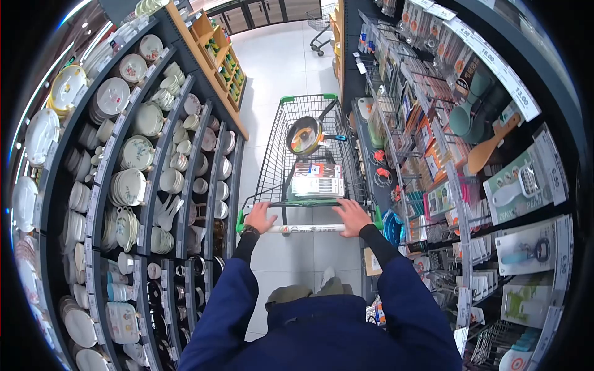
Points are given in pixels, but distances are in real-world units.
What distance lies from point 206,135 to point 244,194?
68.3cm

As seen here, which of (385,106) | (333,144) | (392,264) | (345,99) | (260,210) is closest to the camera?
(392,264)

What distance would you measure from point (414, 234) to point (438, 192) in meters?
0.286

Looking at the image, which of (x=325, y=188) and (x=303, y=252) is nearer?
(x=325, y=188)

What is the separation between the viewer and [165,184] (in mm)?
1010

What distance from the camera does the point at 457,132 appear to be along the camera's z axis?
361mm

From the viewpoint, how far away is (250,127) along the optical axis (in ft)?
7.021

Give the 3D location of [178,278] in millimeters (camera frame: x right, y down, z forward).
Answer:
(-777, 539, 931)

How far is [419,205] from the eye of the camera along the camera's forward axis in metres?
0.731

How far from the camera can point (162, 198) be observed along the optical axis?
1.037 meters

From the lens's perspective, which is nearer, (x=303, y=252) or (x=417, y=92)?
(x=417, y=92)

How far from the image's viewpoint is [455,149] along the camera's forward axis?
0.428 m

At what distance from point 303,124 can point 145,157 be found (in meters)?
1.007

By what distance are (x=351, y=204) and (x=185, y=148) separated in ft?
3.698

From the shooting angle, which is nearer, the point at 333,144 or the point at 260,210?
the point at 260,210

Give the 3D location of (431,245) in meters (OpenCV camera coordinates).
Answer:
(0.590, 0.240, 0.701)

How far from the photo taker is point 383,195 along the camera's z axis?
1208mm

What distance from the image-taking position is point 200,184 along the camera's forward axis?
135.0 cm

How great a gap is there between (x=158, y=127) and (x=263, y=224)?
0.921 metres

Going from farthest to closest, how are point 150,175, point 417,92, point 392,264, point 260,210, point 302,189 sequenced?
point 302,189 → point 150,175 → point 260,210 → point 417,92 → point 392,264

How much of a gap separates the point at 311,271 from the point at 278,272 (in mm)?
275

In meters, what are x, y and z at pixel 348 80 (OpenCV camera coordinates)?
(0.380, -0.912, 1.319)

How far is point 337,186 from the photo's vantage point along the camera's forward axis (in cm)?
115.6
